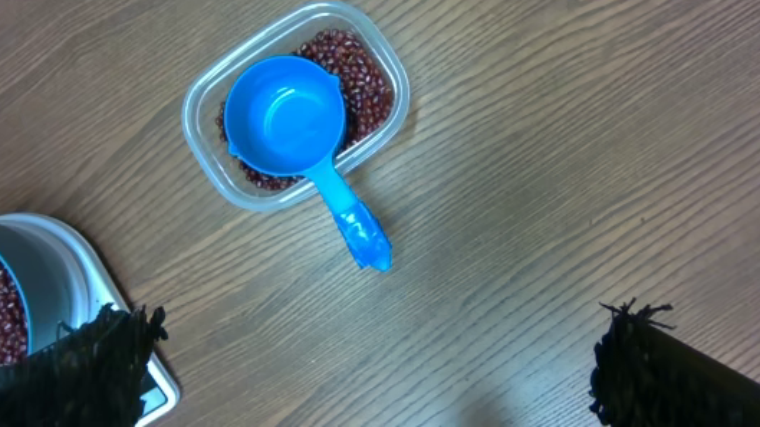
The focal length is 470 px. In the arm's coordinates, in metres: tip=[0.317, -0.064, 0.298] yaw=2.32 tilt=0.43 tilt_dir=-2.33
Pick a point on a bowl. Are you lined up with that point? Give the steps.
Bowl: at (283, 36)
Going straight down, the gripper lands at: (392, 208)
Error right in the picture ≈ -0.082 m
Error up in the picture ≈ 0.134 m
Picture right, in the arm's axes = (cos(yaw), sin(yaw)) = (cos(2.32), sin(2.32)) = (-0.681, 0.732)
Picture up, in the arm's axes = (-sin(yaw), cos(yaw)) = (-0.732, -0.681)
Move = error right * picture right + error up * picture up = -0.082 * (-0.681, 0.732) + 0.134 * (-0.732, -0.681) = (-0.042, -0.151) m
Goal = tip + move = (0.317, -0.064) + (-0.042, -0.151) = (0.275, -0.215) m
Distance to move = sqrt((-0.042)^2 + (-0.151)^2) = 0.157 m
Lined up (within 0.02 m)? 0.157 >= 0.02, so no
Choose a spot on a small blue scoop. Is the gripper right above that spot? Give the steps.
Small blue scoop: at (286, 105)
Going straight down, the gripper lands at: (392, 208)
Error right in the picture ≈ -0.085 m
Error up in the picture ≈ 0.085 m
Picture right, in the arm's axes = (cos(yaw), sin(yaw)) = (cos(2.32), sin(2.32)) = (-0.681, 0.732)
Picture up, in the arm's axes = (-sin(yaw), cos(yaw)) = (-0.732, -0.681)
Move = error right * picture right + error up * picture up = -0.085 * (-0.681, 0.732) + 0.085 * (-0.732, -0.681) = (-0.004, -0.120) m
Goal = tip + move = (0.317, -0.064) + (-0.004, -0.120) = (0.313, -0.184) m
Distance to move = sqrt((-0.004)^2 + (-0.120)^2) = 0.120 m
Lined up (within 0.02 m)? 0.120 >= 0.02, so no
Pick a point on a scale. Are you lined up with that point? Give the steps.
Scale: at (56, 237)
Going straight down, the gripper lands at: (392, 208)
Error right in the picture ≈ -0.286 m
Error up in the picture ≈ -0.026 m
Picture right, in the arm's axes = (cos(yaw), sin(yaw)) = (cos(2.32), sin(2.32)) = (-0.681, 0.732)
Picture up, in the arm's axes = (-sin(yaw), cos(yaw)) = (-0.732, -0.681)
Move = error right * picture right + error up * picture up = -0.286 * (-0.681, 0.732) + (-0.026) * (-0.732, -0.681) = (0.214, -0.192) m
Goal = tip + move = (0.317, -0.064) + (0.214, -0.192) = (0.531, -0.256) m
Distance to move = sqrt(0.214^2 + (-0.192)^2) = 0.288 m
Lined up (within 0.02 m)? 0.288 >= 0.02, so no
